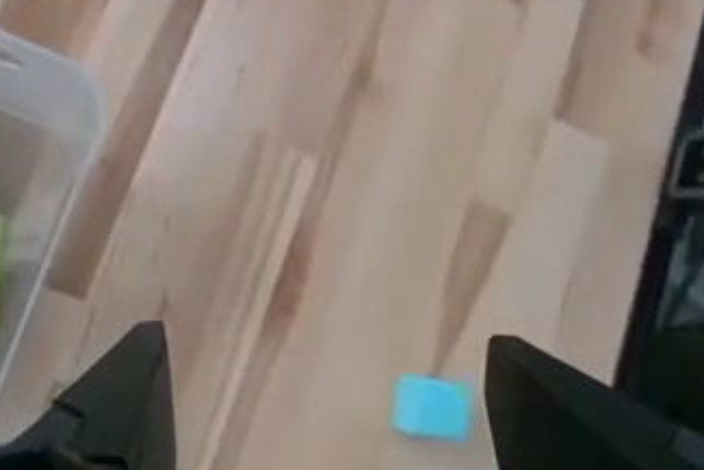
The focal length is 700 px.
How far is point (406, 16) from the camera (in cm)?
41.3
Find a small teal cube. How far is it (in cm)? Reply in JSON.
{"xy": [432, 414], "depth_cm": 37.7}
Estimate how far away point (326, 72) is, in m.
0.39
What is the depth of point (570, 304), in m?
0.44
